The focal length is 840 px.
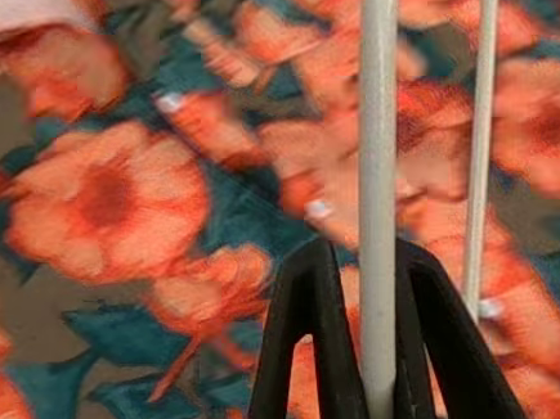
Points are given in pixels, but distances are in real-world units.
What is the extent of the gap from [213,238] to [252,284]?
0.110 feet

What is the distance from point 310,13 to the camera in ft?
1.767

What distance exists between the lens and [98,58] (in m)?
0.482

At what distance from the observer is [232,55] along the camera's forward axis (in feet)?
1.660

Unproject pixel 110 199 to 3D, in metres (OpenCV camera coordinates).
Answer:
(-0.089, -0.004, 0.440)

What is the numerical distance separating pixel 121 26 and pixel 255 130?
10.2 centimetres

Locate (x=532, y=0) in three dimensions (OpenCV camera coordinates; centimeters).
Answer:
(17.5, -14.3, 59.3)

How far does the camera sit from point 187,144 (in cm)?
46.9

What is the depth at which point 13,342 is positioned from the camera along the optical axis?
382mm

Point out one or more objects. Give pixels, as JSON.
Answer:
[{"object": "wire", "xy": [380, 59]}]

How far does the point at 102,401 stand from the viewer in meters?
0.377

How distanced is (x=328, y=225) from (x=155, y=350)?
122 millimetres

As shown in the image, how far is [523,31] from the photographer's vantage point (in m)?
0.577

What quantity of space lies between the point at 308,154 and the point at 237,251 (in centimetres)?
8.0

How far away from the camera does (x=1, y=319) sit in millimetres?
386
